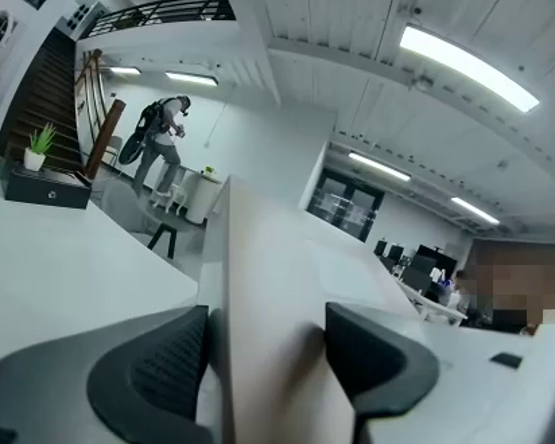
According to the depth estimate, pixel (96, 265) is 0.33 m from the camera.
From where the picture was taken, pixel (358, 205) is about 4.94 m away.
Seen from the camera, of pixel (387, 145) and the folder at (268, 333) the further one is pixel (387, 145).
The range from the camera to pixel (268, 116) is 3.28 m.
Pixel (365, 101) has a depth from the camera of 2.52 m.
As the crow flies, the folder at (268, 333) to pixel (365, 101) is 3.27 m.
